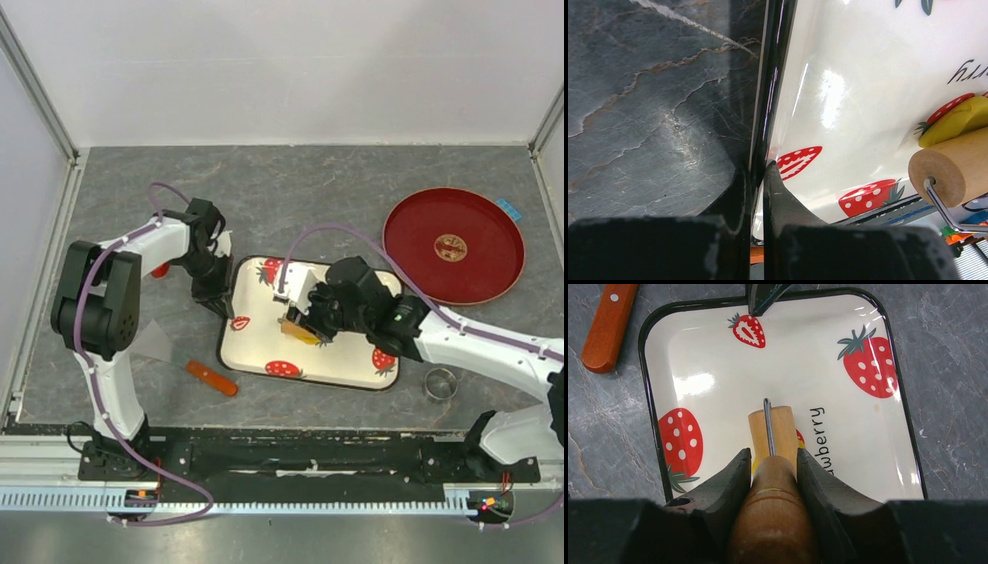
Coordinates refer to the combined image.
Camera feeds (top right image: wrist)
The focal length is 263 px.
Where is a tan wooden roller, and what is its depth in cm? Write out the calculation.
Pixel: (970, 163)
Endpoints: (957, 137), (979, 196)
Apparent span = sqrt((979 - 957)**2 + (196 - 137)**2) = 63 px
True span ~ 3.9 cm
Depth = focal length * true span / apparent span = 263 * 3.9 / 63 = 16.3 cm
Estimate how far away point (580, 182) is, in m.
0.117
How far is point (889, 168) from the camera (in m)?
0.226
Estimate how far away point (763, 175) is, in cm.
12.1
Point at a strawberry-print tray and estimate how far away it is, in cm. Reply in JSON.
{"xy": [864, 74], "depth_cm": 12.3}
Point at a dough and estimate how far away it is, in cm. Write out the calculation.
Pixel: (964, 118)
Endpoints: (956, 106), (965, 133)
Apparent span = sqrt((965 - 956)**2 + (133 - 106)**2) = 28 px
True span ~ 2.0 cm
Depth = focal length * true span / apparent span = 263 * 2.0 / 28 = 18.8 cm
